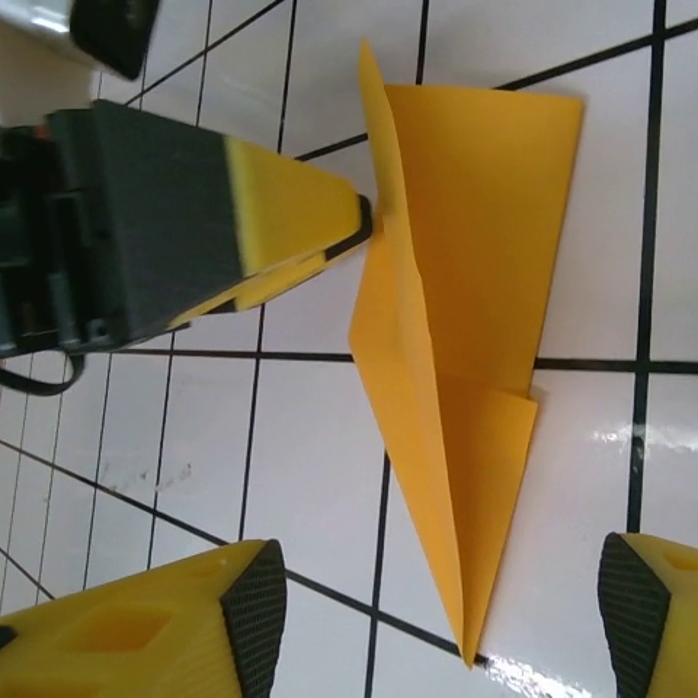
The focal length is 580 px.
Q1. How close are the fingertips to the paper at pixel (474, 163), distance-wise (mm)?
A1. 158 mm

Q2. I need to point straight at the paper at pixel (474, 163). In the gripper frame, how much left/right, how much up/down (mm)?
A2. 14 mm right, 41 mm up

